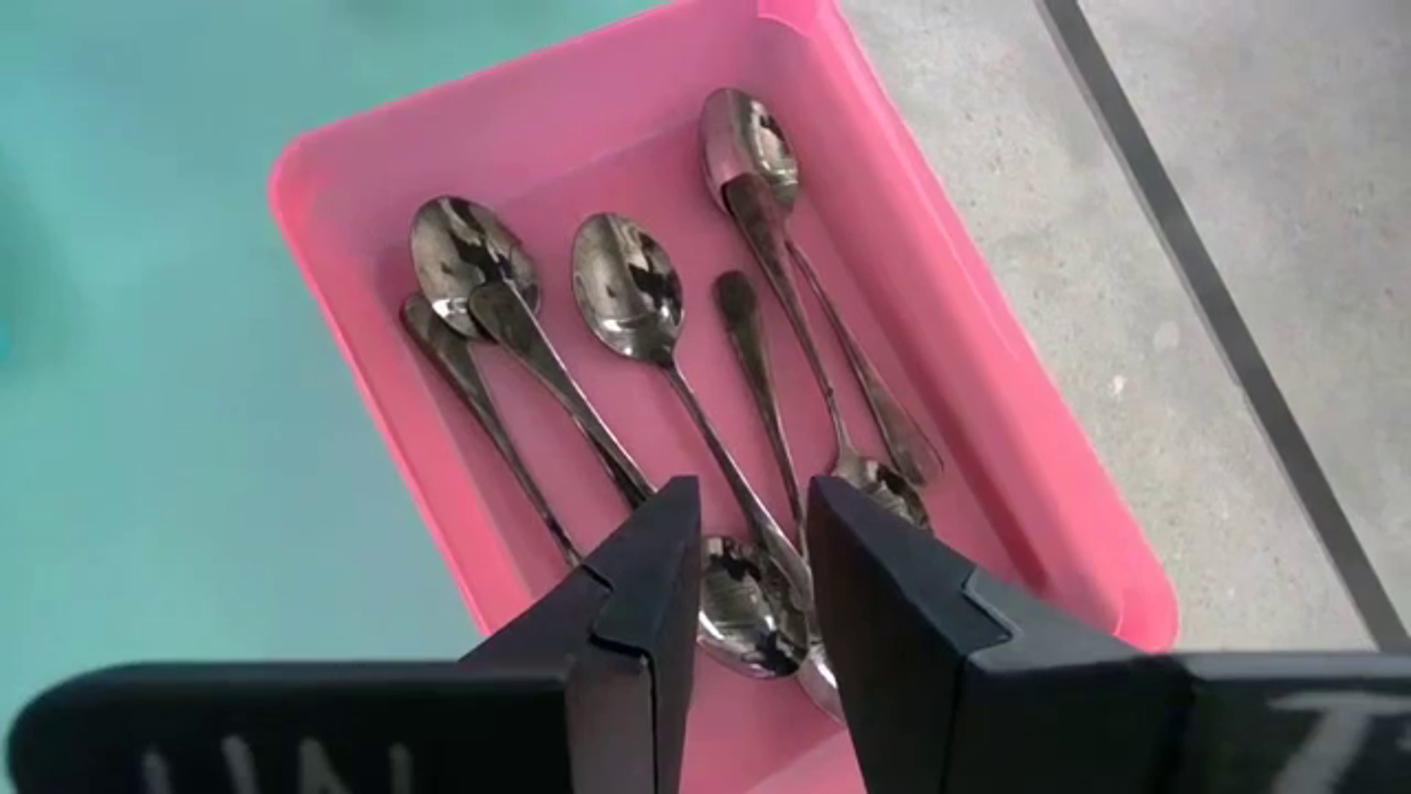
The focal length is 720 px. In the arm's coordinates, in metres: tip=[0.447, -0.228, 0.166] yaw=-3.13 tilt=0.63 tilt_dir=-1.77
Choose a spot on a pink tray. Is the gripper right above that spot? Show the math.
Pink tray: pixel (353, 166)
Where the gripper would land: (674, 561)
Error right in the image ≈ -0.102 m
Error up in the image ≈ 0.110 m
Image right, in the arm's axes = (cos(yaw), sin(yaw)) = (cos(-3.13), sin(-3.13)) = (-1.000, -0.012)
Image up, in the arm's axes = (-sin(yaw), cos(yaw)) = (0.012, -1.000)
Move = error right * image right + error up * image up = -0.102 * (-1.000, -0.012) + 0.110 * (0.012, -1.000) = (0.103, -0.109) m
Target = tip + move = (0.447, -0.228) + (0.103, -0.109) = (0.550, -0.337) m
Length of the move = sqrt(0.103^2 + (-0.109)^2) = 0.150 m
Lined up (within 0.02 m)? 0.150 >= 0.02, so no
